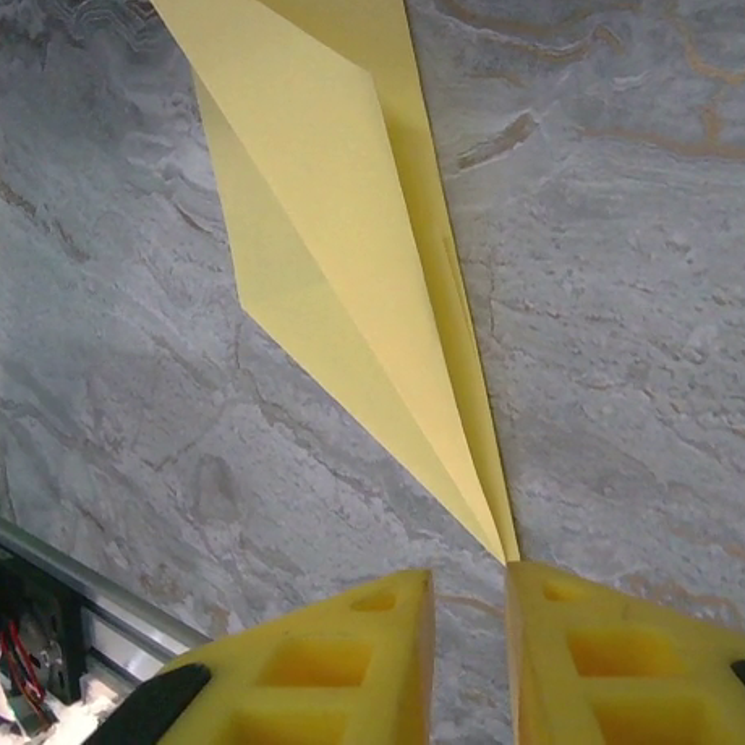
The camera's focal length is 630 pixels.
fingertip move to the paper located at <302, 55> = Left: 43 mm, then up: 73 mm, then forward: 112 mm.
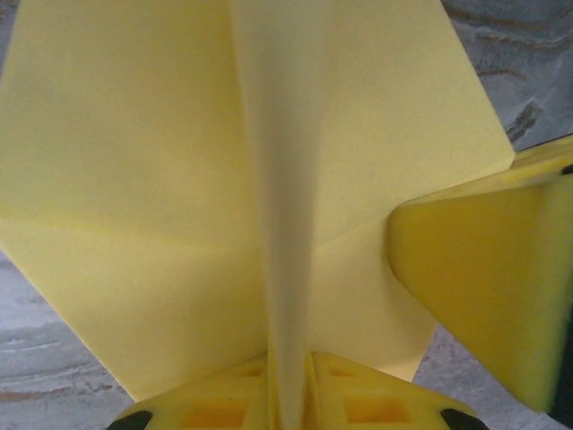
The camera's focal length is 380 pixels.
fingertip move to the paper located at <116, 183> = Left: 35 mm, then up: 48 mm, then forward: 1 mm.
